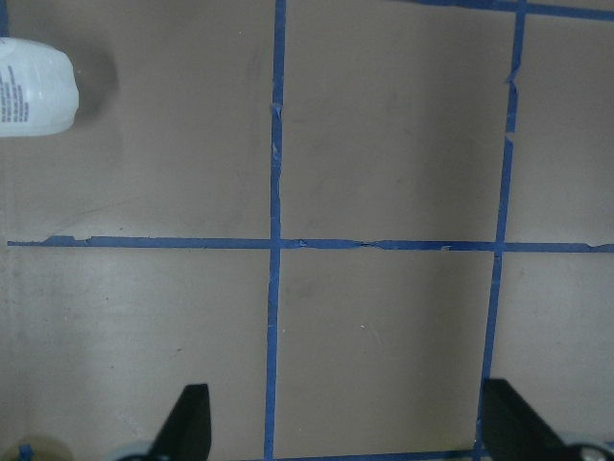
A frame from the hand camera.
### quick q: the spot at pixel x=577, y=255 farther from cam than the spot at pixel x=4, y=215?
yes

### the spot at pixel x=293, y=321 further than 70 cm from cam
no

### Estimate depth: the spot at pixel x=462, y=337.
about 48.2 cm

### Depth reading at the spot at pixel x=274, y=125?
about 42.6 cm

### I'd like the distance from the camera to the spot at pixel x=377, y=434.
about 48.7 cm

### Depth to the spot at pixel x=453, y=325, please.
about 47.9 cm

